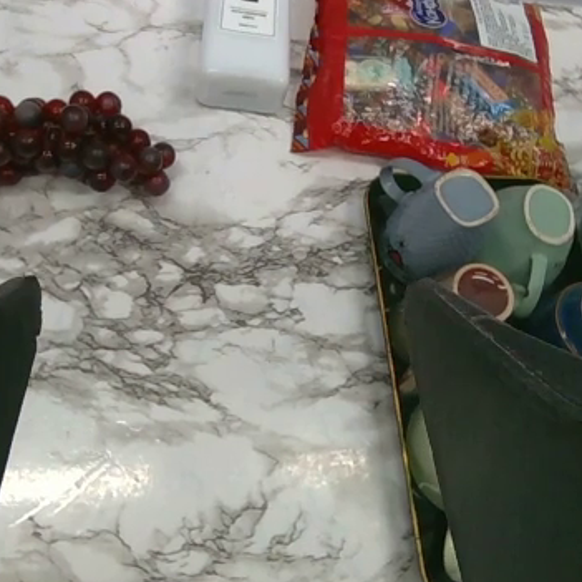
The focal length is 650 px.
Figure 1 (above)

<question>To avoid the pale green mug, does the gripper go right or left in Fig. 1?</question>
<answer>left</answer>
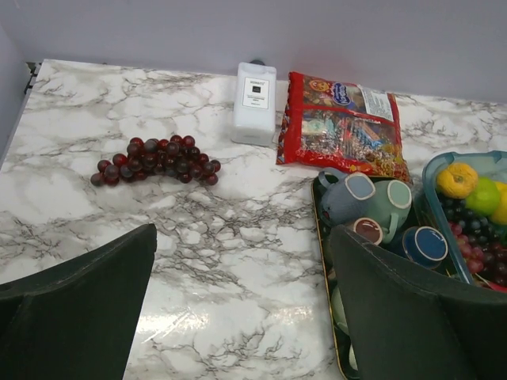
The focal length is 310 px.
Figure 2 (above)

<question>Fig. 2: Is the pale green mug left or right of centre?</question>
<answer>right</answer>
